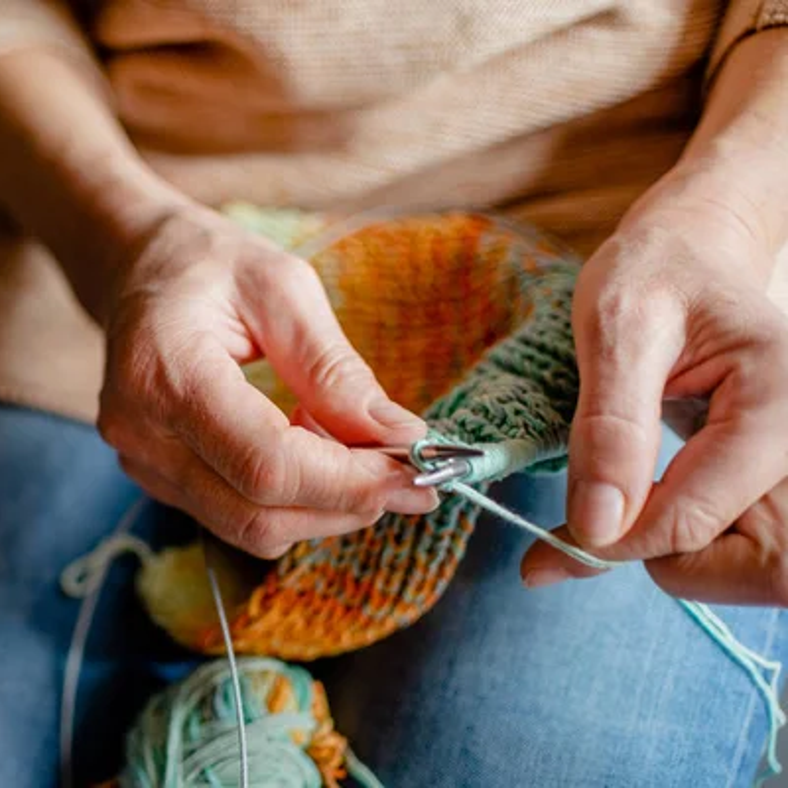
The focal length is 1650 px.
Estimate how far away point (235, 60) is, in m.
0.55
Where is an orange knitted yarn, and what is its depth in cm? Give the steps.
Position in the image: (416, 363)
Opposite edges: (270, 655), (491, 217)
Span in the image = sqrt((491 - 270)**2 + (655 - 217)**2) = 491 px
Real span ~ 15.5 cm
Distance from the camera = focal length * real span / span in the image = 1650 * 15.5 / 491 = 52.1 cm
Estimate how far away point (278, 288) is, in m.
0.48
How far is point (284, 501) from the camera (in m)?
0.46
